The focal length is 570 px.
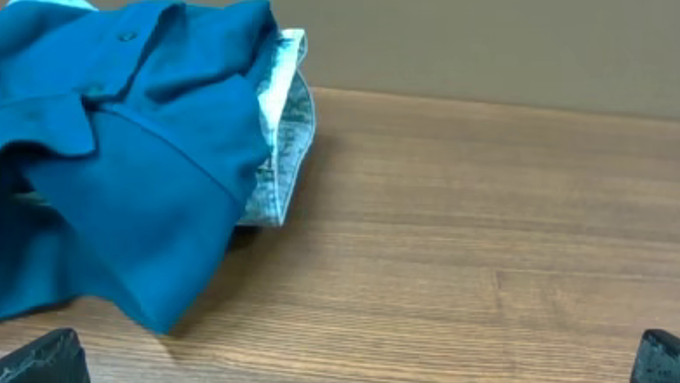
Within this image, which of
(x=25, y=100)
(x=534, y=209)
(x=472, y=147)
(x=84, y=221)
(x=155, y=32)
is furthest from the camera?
(x=472, y=147)

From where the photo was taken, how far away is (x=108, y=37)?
1.268 ft

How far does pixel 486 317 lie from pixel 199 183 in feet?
0.612

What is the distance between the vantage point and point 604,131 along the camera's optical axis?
57.0cm

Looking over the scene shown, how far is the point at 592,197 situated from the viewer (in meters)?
0.463

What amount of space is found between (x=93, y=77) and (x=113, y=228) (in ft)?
0.362

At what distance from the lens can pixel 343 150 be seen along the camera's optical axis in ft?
1.653

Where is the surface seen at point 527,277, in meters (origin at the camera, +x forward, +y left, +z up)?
(0.376, -0.126, -0.057)

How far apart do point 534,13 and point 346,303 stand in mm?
377

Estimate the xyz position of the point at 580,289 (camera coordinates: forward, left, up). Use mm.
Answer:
(369, -158, -65)

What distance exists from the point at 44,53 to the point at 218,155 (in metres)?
0.151

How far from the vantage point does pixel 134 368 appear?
11.90 inches

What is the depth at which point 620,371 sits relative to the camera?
0.314 meters

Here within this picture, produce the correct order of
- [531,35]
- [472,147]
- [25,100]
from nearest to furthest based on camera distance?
[25,100], [472,147], [531,35]

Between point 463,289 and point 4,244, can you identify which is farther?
point 463,289

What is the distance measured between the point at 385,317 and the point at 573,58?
0.389m

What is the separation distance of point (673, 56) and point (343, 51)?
348 millimetres

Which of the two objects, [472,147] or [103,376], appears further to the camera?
[472,147]

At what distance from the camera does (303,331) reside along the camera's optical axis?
1.079ft

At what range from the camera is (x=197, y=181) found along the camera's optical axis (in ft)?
1.021

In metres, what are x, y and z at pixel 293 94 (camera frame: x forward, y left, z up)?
(0.488, 0.040, 0.084)

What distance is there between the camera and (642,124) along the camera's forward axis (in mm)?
588

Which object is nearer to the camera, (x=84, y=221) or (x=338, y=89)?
(x=84, y=221)
